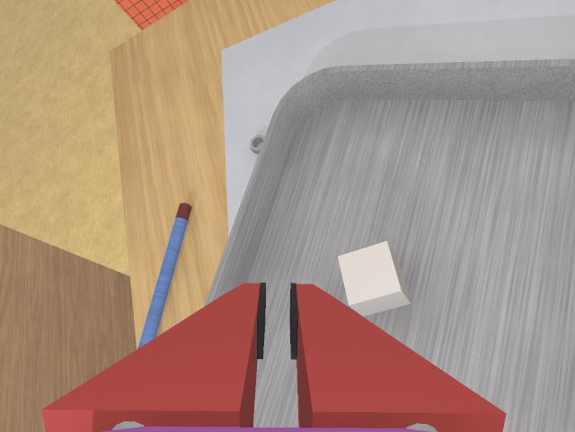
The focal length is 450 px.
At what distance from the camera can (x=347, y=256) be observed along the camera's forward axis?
0.793ft

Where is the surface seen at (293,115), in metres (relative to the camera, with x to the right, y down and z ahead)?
(0.004, -0.069, 0.313)

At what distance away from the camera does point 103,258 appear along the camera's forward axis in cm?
153.6

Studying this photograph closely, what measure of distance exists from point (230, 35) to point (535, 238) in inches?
11.83

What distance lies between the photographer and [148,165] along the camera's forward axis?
38.1 centimetres

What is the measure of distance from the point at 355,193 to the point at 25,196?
1.930 meters

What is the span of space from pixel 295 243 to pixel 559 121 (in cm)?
16.6

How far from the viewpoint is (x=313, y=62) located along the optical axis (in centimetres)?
34.9

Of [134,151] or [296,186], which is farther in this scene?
[134,151]

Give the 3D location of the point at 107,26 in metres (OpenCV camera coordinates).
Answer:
(-0.843, -0.885, 2.124)

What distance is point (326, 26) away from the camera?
359mm

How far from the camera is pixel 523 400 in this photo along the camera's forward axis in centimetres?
20.8

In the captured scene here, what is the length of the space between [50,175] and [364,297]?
1.911 metres

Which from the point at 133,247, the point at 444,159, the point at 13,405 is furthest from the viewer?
the point at 13,405

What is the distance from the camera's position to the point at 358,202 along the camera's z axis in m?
0.283

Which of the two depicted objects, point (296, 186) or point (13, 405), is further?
point (13, 405)

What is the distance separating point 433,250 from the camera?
252mm

